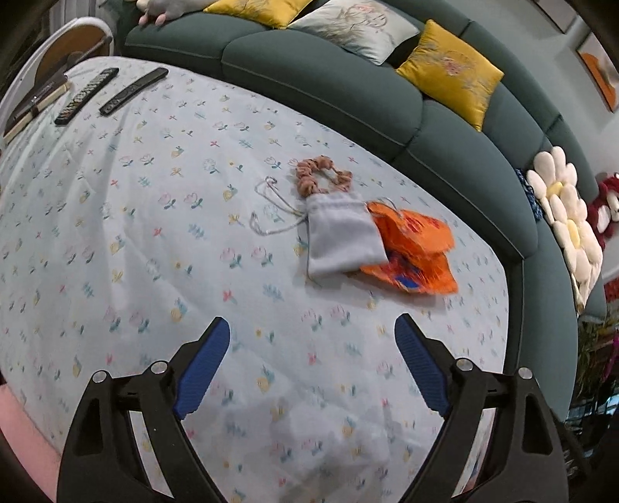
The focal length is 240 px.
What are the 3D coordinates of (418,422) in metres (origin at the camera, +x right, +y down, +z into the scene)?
(0.127, 0.203, 0.208)

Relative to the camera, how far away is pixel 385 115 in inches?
23.99

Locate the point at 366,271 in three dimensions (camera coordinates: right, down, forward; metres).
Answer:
(0.058, 0.020, 0.242)

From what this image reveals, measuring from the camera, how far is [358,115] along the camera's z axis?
62.6 cm

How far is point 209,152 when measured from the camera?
0.865ft

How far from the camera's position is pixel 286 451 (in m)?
0.16

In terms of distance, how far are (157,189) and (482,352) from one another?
19.54 inches

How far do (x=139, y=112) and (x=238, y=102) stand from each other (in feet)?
0.55

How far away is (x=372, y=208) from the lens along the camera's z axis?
0.26 metres

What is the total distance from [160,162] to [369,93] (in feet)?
2.07

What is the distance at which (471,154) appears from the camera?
63.8 cm

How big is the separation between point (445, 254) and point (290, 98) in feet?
2.12

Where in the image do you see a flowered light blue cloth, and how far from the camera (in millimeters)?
(154,231), 206 millimeters

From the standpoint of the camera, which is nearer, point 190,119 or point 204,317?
point 204,317

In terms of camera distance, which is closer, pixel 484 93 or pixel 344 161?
pixel 344 161

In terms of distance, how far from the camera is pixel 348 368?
0.709 feet

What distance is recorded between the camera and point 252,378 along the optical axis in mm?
186

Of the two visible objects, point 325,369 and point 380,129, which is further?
point 380,129
